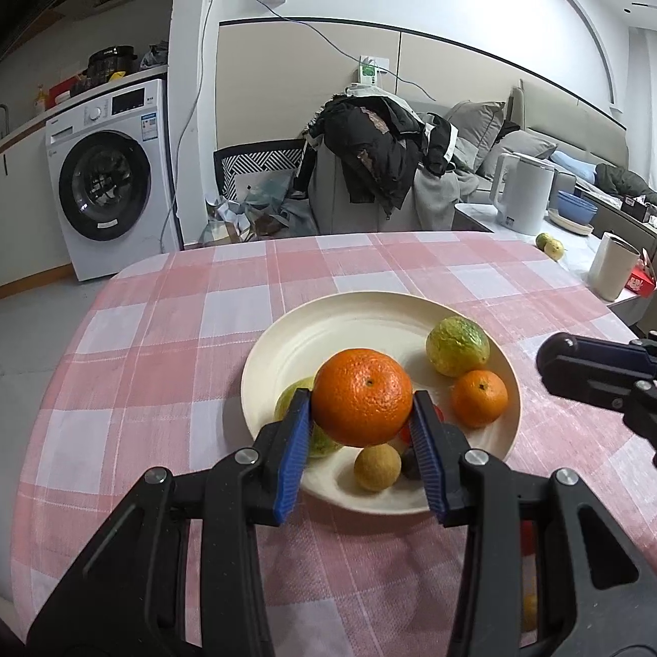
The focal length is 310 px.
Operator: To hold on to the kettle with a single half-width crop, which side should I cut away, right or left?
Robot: left
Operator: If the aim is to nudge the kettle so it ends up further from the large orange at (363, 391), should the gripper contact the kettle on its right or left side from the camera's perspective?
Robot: left
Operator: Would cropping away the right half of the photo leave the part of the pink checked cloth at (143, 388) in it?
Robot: yes
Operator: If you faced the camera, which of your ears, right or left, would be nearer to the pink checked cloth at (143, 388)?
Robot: right
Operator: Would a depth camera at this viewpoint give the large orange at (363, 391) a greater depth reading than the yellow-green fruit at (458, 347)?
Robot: no
